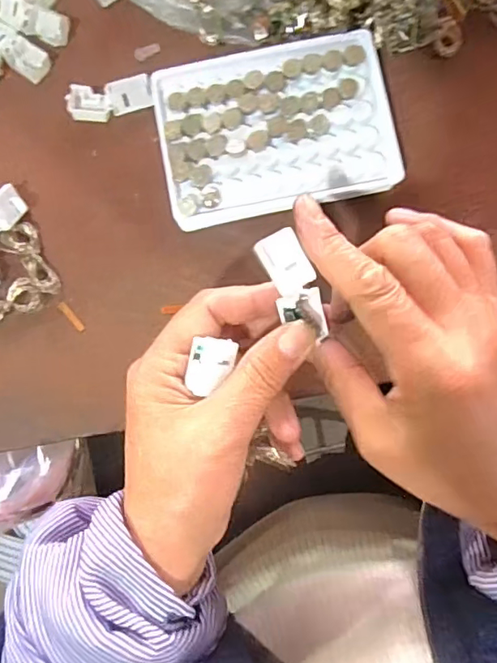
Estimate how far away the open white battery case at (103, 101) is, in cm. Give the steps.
Endpoints: (65, 106), (151, 94)
Actual span ≈ 5.6 cm
Span in pixels = √((151 − 65)² + (106 − 94)²) = 87 px
Focal length ≈ 520 px
Distance from the camera = focal length × actual span ÷ span in pixels = 520 × 5.6 ÷ 87 = 33.5 cm
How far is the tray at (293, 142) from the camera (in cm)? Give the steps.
Endpoints: (162, 153), (390, 105)
Actual span ≈ 13.7 cm
Span in pixels = √((390 − 162)² + (153 − 105)²) = 233 px
Distance from the camera = focal length × actual span ÷ span in pixels = 520 × 13.7 ÷ 233 = 30.6 cm
